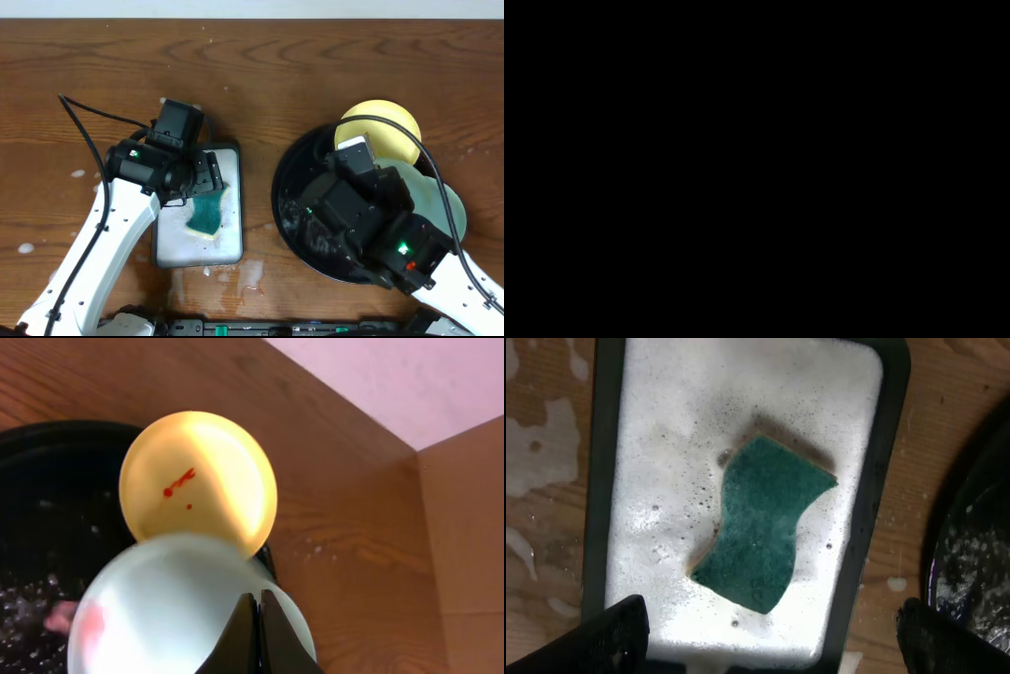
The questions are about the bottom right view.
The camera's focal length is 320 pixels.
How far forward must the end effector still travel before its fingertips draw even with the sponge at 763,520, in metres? 0.125 m
